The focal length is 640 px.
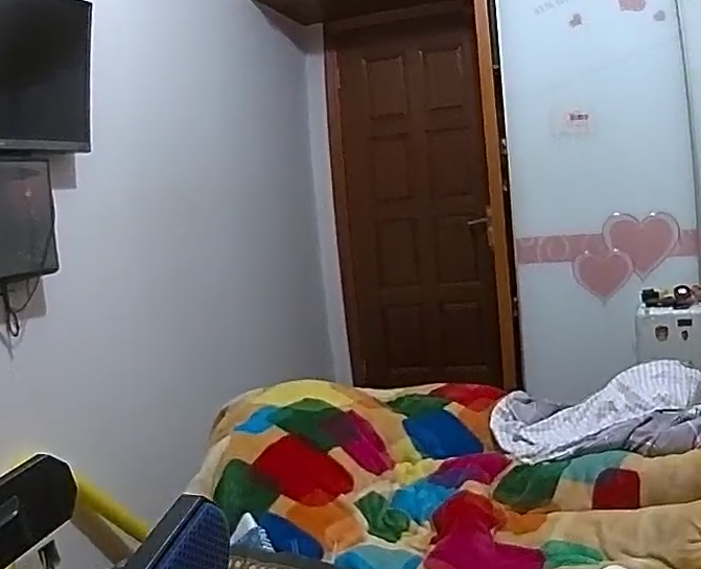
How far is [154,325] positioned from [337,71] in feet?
5.89

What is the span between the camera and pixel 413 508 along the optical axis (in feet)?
3.58

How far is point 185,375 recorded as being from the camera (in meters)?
2.25

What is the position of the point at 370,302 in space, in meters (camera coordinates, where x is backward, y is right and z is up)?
(-3.356, 0.102, -0.091)

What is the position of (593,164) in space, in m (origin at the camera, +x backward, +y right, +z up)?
(-2.276, 0.896, 0.462)

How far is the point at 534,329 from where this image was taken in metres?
2.43

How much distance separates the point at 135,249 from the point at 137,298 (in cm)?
15.7

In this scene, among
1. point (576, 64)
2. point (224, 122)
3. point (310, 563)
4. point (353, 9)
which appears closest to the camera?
point (310, 563)

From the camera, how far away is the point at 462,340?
10.473ft

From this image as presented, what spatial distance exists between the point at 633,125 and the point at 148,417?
2.00 m

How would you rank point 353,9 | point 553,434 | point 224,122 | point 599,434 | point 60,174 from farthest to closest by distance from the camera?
point 353,9 → point 224,122 → point 60,174 → point 553,434 → point 599,434

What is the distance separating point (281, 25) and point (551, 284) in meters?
1.85

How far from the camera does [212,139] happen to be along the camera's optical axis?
2498mm

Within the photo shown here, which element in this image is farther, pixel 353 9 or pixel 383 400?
pixel 353 9

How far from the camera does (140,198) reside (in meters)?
2.07

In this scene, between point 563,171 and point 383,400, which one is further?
point 563,171

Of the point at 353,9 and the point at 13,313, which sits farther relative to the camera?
the point at 353,9

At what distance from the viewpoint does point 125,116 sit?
1994 millimetres

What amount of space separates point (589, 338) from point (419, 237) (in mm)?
1126

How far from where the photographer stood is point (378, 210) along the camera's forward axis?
3.27 metres

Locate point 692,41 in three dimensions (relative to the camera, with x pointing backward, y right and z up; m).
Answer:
(-2.056, 1.228, 0.946)

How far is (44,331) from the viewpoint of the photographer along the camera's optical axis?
5.348 ft

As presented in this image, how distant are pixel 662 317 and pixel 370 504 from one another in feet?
4.36
